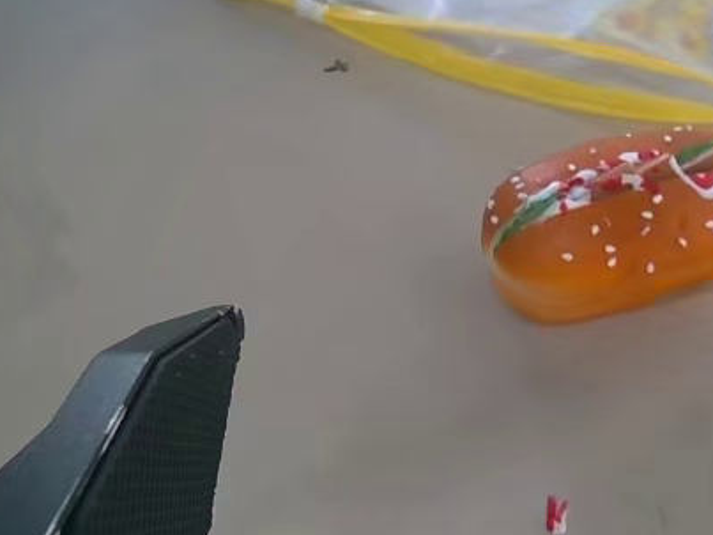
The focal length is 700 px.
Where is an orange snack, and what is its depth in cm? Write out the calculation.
Location: (618, 224)
Opposite edges: (612, 138), (648, 303)
Size in the image = sqrt((648 - 612)^2 + (303 - 138)^2) = 169 px
Physical size: about 4.5 cm
Depth = focal length * physical size / size in the image = 700 * 4.5 / 169 = 18.6 cm
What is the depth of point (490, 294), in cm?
21.0
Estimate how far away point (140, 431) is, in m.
0.068
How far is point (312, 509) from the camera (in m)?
0.175
